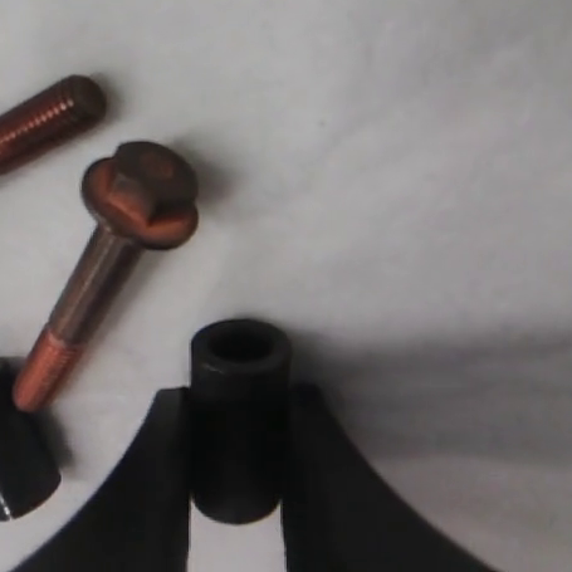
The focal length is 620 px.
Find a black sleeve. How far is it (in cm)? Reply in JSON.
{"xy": [240, 423], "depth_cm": 10.1}
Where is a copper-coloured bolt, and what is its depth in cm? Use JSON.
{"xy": [107, 257], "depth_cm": 10.1}
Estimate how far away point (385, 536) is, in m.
0.072
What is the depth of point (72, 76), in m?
0.100
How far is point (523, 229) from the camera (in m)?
0.089
